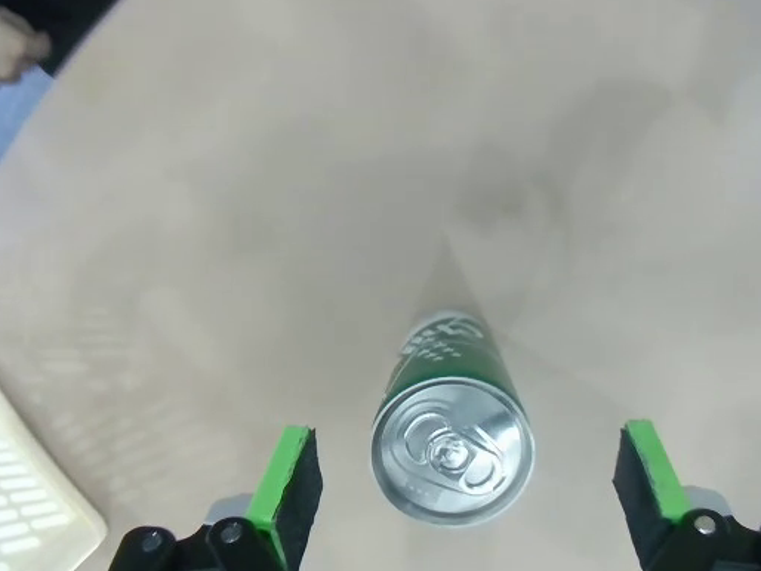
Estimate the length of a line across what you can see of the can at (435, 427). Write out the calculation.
Physical span ≈ 4.8 cm
Edges: (372, 455), (516, 393)
Span in pixels = √((516 − 372)² + (455 − 393)²) = 157 px
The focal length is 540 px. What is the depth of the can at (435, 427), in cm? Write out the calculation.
Distance from the camera = focal length × physical span / span in pixels = 540 × 4.8 / 157 = 16.5 cm
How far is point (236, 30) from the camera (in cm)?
27.6
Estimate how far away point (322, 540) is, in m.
0.305
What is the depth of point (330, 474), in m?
0.300
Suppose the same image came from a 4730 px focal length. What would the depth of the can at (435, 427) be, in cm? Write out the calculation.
Distance from the camera = focal length × physical span / span in pixels = 4730 × 4.8 / 157 = 144.6 cm
